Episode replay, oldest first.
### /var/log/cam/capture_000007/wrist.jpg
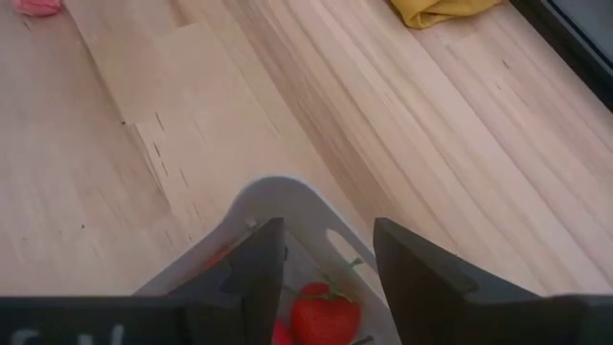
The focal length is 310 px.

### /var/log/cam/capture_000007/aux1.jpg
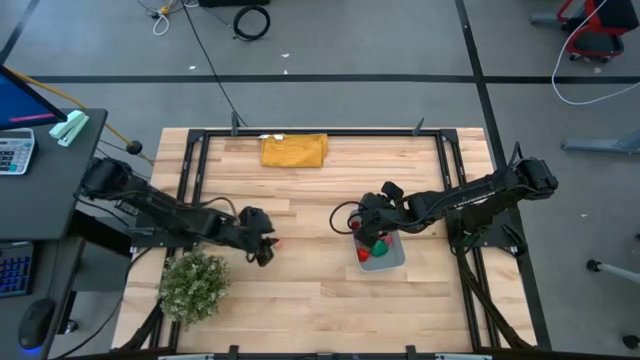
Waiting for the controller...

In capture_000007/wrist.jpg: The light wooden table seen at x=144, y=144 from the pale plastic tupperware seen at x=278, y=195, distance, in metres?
0.127 m

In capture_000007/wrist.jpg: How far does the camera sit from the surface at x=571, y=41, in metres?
0.300 m

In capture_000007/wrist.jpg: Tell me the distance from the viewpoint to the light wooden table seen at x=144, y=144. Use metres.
0.219 m

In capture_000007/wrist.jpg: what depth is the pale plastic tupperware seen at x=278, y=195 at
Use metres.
0.148 m

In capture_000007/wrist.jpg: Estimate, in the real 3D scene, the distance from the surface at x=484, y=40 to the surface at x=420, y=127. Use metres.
0.129 m

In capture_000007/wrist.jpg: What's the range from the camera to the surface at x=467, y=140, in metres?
0.259 m

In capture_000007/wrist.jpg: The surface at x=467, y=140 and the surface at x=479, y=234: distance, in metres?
0.078 m

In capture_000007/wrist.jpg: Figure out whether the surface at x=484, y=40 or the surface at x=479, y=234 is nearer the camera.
The surface at x=479, y=234

